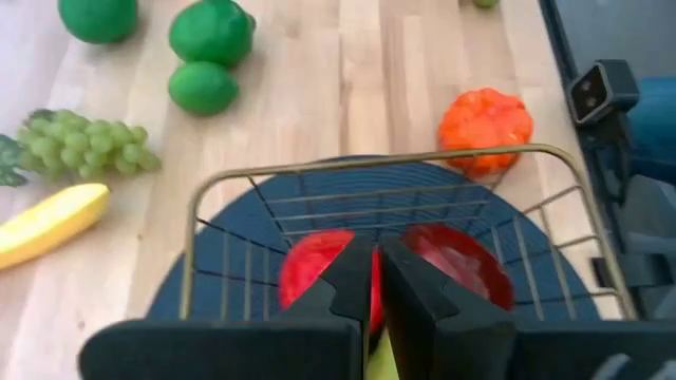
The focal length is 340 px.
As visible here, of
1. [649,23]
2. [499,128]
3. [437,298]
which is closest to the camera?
[437,298]

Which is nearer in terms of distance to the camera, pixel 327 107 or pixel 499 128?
pixel 499 128

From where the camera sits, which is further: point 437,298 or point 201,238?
point 201,238

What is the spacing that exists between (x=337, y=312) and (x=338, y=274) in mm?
16

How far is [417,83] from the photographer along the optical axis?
36.6 centimetres

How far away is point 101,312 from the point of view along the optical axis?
29.9cm

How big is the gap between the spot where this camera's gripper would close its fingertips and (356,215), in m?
0.21

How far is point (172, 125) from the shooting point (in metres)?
0.36

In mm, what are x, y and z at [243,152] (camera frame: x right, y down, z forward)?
(-99, -42, 348)

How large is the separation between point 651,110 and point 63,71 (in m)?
0.79

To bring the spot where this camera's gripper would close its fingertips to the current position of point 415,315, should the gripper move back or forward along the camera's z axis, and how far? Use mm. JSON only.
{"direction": "back", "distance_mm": 42}

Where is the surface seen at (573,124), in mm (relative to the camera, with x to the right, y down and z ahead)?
(233, -69, 339)

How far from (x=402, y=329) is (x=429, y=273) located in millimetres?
14

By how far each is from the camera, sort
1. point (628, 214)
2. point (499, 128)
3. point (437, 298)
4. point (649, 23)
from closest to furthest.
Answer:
1. point (437, 298)
2. point (499, 128)
3. point (628, 214)
4. point (649, 23)

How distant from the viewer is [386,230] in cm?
30.8

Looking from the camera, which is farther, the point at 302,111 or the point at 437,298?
the point at 302,111

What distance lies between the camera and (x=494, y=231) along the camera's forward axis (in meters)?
0.30

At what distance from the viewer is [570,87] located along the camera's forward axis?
13.21 inches

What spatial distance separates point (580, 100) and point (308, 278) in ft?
1.00

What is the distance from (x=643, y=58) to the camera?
1243 mm

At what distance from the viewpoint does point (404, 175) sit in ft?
1.07

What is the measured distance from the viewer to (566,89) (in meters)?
0.35

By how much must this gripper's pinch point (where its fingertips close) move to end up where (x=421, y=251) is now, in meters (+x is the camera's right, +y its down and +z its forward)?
(0.047, 0.022, 0.129)

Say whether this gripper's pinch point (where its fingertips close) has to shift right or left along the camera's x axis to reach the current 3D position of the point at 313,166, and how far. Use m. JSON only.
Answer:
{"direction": "left", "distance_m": 0.026}

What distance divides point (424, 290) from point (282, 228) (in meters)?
0.26

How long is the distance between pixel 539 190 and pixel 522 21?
0.685ft

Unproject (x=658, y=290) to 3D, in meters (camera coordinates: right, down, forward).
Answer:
(0.264, 0.081, 0.281)
